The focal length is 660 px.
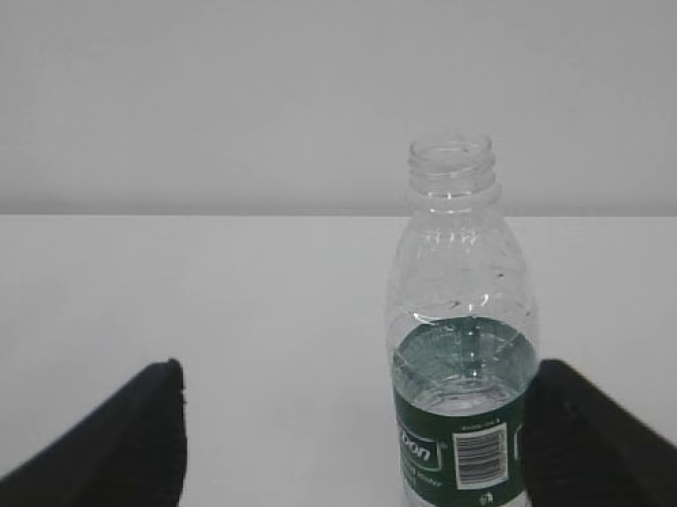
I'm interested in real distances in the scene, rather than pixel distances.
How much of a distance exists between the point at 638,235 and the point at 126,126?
1.427 ft

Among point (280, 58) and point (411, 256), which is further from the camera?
point (280, 58)

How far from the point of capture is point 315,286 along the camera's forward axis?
19.01 inches

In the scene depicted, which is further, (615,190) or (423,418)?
(615,190)

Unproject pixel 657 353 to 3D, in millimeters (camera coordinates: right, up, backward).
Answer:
(179, -56, -372)

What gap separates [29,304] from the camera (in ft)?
1.696

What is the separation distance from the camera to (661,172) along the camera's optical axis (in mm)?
506

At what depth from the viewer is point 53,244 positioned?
0.606m

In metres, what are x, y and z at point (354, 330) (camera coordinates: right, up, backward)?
(0.011, -0.050, -0.431)

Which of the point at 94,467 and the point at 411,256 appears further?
the point at 411,256

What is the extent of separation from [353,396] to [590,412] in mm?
289

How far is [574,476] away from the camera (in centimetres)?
9.6

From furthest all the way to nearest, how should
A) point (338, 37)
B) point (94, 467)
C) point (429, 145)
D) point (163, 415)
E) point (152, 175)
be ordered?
point (152, 175)
point (338, 37)
point (429, 145)
point (163, 415)
point (94, 467)

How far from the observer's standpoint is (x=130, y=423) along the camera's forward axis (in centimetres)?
9.5

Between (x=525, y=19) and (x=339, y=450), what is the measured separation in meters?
0.322

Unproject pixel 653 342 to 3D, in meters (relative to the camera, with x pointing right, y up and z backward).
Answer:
(0.181, -0.051, -0.380)

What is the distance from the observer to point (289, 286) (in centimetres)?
48.8

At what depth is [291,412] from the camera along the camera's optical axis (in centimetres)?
37.3

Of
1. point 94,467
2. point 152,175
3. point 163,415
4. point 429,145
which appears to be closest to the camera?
point 94,467

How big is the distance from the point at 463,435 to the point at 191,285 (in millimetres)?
307

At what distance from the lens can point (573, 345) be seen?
389 millimetres

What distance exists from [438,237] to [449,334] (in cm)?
3.6

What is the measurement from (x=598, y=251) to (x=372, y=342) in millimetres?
183
